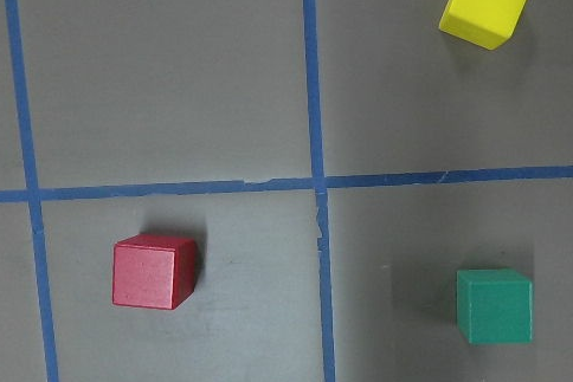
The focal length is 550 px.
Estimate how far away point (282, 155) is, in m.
0.46
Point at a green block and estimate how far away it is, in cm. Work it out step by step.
Position in the image: (494, 298)
Opposite edges: (457, 306), (532, 306)
Size in the image = 532 - 457 = 75 px
Actual size ≈ 5.9 cm
Distance from the camera = focal length * actual size / size in the image = 550 * 5.9 / 75 = 43.3 cm
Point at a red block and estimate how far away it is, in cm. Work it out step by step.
Position in the image: (154, 266)
Opposite edges: (113, 269), (194, 274)
Size in the image = sqrt((194 - 113)^2 + (274 - 269)^2) = 81 px
Actual size ≈ 6.3 cm
Distance from the camera = focal length * actual size / size in the image = 550 * 6.3 / 81 = 42.8 cm
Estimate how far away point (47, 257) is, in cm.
46.7
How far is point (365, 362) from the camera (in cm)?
48.0
